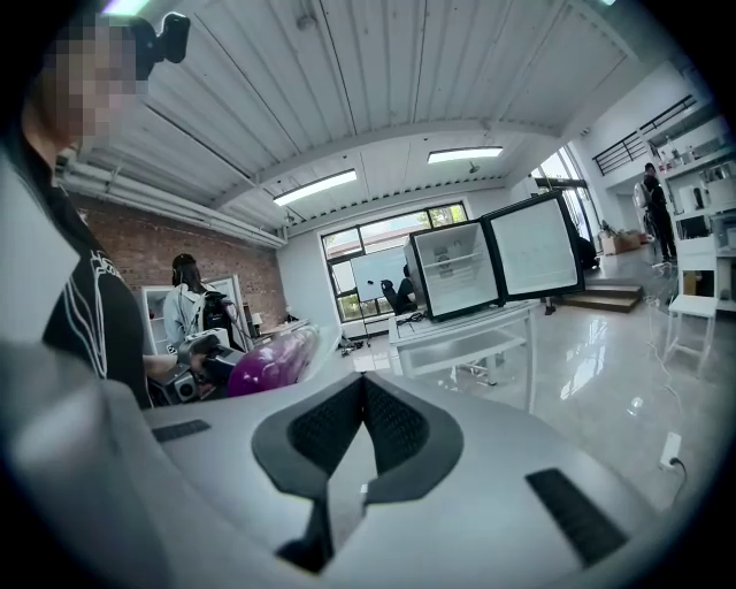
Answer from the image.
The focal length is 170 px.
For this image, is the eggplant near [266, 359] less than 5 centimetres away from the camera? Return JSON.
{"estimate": false}
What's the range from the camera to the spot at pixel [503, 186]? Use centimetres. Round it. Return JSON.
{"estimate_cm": 331}
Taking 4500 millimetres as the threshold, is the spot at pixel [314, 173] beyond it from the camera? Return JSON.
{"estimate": false}
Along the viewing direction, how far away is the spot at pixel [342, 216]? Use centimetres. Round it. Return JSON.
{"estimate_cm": 368}
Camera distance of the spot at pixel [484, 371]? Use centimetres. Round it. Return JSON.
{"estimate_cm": 137}
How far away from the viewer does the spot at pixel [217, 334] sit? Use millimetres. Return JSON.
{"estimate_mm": 237}
